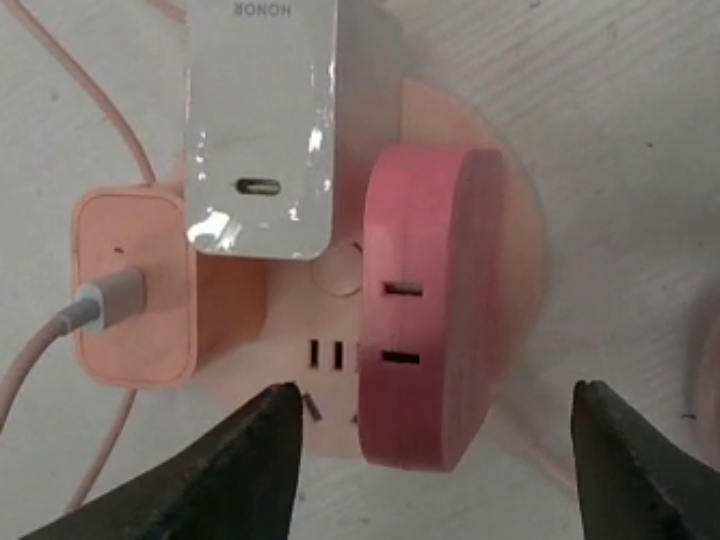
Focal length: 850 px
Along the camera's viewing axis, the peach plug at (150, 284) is 18 cm out.
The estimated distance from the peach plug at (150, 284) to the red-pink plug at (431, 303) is 6 cm.
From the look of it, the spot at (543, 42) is 22 cm from the camera.
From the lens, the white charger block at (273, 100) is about 15 cm away.
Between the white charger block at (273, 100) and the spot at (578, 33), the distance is 10 cm.
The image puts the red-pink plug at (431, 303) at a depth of 15 cm.
